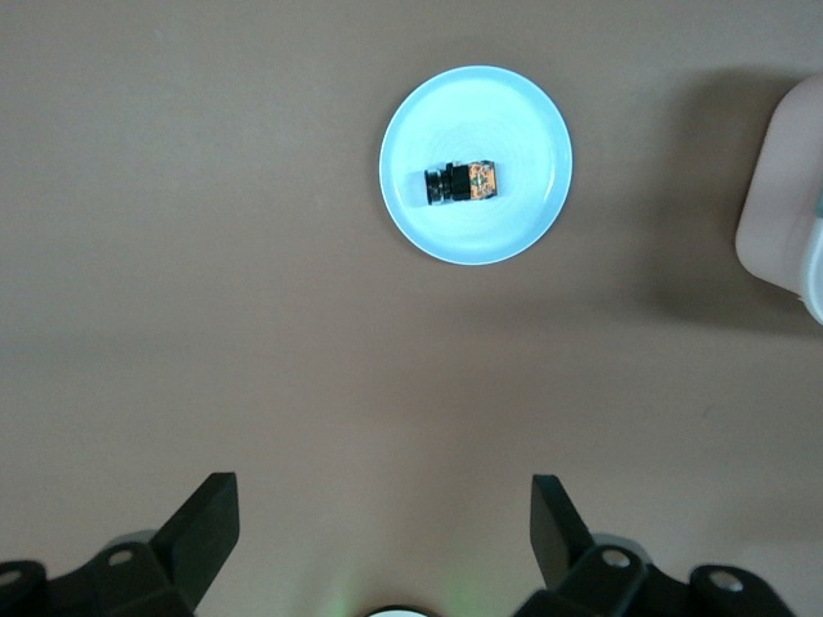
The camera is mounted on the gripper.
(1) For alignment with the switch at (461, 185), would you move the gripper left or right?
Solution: Right.
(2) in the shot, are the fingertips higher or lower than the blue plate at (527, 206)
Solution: Lower.
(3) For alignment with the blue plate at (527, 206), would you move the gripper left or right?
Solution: Right.
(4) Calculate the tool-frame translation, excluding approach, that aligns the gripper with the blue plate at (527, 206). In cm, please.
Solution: 12.3 centimetres to the right, then 14.1 centimetres up.
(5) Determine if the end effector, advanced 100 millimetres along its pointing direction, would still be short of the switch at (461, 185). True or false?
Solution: True.
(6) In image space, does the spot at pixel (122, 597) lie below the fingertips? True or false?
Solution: True.
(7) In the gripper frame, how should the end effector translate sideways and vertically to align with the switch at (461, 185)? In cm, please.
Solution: 5.3 centimetres to the right, then 15.6 centimetres up.
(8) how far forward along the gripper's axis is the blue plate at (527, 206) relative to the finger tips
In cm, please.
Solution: 35.2 centimetres.
